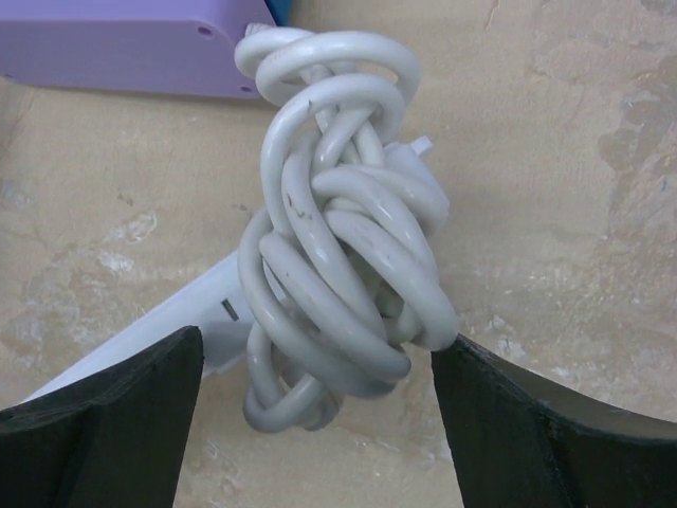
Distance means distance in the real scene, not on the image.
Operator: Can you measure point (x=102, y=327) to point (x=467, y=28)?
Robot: 24.1 cm
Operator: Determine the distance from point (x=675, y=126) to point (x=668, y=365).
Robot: 10.8 cm
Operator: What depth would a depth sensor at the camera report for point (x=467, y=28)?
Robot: 22.2 cm
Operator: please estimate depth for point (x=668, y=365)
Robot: 20.9 cm
